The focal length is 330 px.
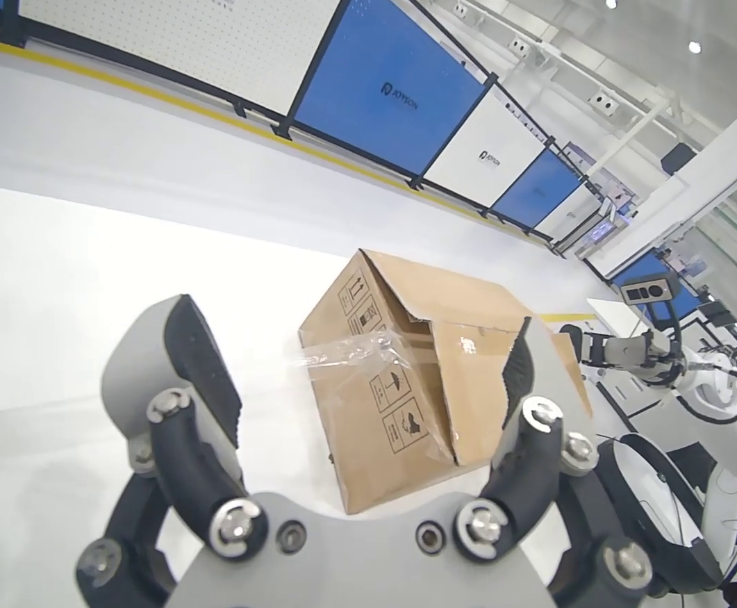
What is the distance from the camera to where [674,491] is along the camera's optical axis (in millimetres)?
1493

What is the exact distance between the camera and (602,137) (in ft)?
19.33

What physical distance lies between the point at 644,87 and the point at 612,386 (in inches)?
240.73

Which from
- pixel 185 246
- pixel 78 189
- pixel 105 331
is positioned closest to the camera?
pixel 105 331

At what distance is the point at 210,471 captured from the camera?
0.07 m

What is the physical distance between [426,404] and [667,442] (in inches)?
121.15

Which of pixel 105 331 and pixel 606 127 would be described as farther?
pixel 606 127

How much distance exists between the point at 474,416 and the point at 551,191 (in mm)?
5051

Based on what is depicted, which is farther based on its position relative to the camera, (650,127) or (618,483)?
(650,127)

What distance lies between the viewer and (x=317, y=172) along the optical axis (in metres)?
2.35

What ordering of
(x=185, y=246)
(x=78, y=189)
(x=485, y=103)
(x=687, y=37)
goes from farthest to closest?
(x=687, y=37) > (x=485, y=103) > (x=78, y=189) > (x=185, y=246)

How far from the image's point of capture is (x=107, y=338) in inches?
12.42

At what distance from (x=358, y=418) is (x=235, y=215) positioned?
147.3 centimetres

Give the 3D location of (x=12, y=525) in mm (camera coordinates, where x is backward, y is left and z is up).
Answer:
(-202, 245, -152)

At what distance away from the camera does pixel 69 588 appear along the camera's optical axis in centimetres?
20.0

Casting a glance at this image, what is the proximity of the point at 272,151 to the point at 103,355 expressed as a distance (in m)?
2.20

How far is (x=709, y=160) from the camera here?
4801mm

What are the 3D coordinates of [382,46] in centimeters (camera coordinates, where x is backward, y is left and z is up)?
(-217.0, -9.1, 172.8)

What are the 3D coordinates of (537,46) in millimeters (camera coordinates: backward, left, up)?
(-5383, -2852, 4355)

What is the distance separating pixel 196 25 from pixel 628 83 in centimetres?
726.8

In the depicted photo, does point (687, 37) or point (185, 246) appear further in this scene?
point (687, 37)

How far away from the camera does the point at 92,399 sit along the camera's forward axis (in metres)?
0.28

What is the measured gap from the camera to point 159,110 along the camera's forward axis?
1744 millimetres
